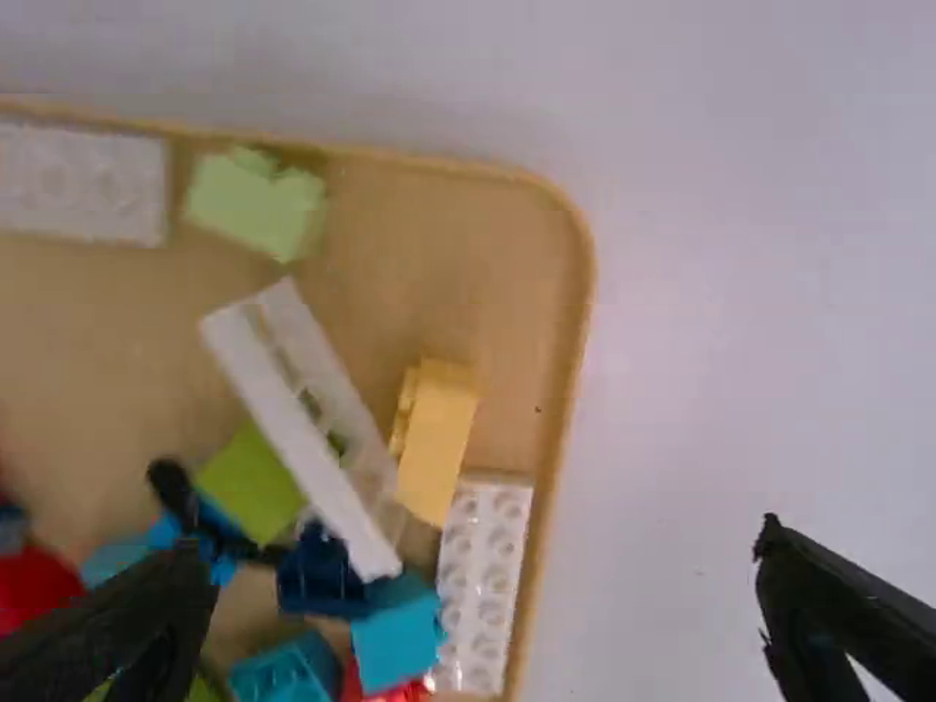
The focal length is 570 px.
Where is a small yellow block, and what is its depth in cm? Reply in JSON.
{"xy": [440, 391], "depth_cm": 18.0}
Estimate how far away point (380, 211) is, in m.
0.194
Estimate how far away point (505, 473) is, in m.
0.220
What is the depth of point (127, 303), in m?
0.199
